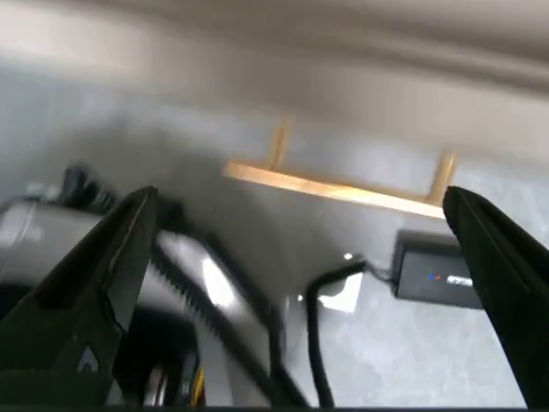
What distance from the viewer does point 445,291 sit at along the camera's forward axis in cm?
59.9

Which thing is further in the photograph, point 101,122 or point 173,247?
point 101,122

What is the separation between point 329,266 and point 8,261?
0.458 m

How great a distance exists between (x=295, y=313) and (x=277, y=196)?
21.0 centimetres

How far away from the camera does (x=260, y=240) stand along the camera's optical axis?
65.9 centimetres

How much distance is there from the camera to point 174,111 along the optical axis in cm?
67.4

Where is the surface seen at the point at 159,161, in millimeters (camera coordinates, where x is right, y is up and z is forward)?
(-205, 79, 673)

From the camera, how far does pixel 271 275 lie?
0.661 metres

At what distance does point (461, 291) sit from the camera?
595 millimetres

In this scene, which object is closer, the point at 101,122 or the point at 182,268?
the point at 182,268

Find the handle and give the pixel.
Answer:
[353,188]

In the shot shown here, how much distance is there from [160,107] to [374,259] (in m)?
0.460

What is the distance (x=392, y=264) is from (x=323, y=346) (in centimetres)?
18.9

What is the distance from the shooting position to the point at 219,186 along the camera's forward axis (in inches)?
26.03

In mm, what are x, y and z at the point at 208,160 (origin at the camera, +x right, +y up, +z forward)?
(-116, 80, 660)

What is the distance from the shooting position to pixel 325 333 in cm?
65.6

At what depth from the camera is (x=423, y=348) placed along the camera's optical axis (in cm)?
64.3
